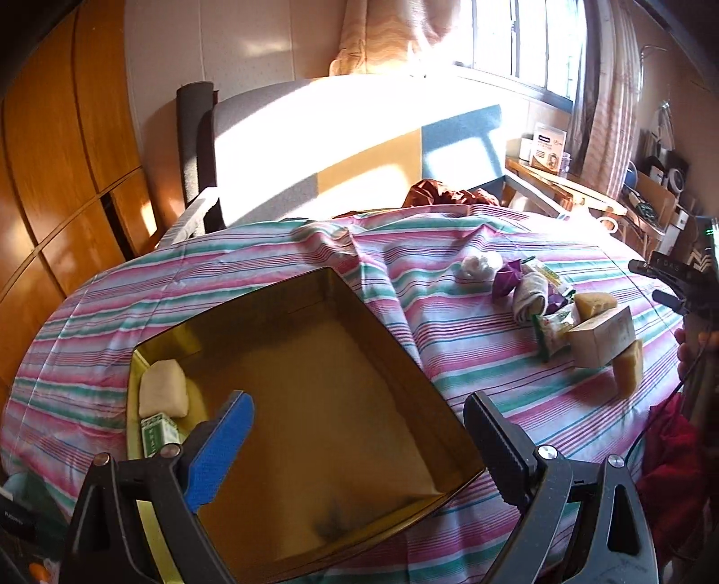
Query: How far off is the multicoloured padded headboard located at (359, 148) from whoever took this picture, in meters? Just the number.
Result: 0.837
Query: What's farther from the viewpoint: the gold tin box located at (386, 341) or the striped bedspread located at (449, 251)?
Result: striped bedspread
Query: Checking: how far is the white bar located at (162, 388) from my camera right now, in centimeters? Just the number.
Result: 23.3
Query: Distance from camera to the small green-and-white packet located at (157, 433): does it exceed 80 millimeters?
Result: Yes
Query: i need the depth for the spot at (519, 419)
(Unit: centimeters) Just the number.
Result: 23.3
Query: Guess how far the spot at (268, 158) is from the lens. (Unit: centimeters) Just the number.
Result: 82.8
